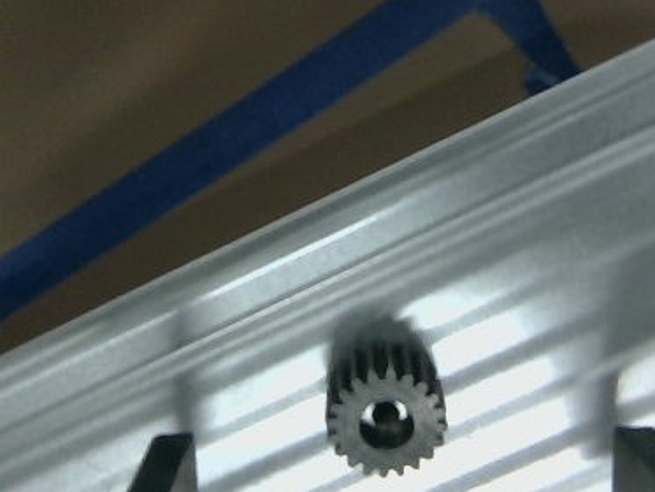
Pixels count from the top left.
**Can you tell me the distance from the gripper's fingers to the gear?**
approx. 2.0cm

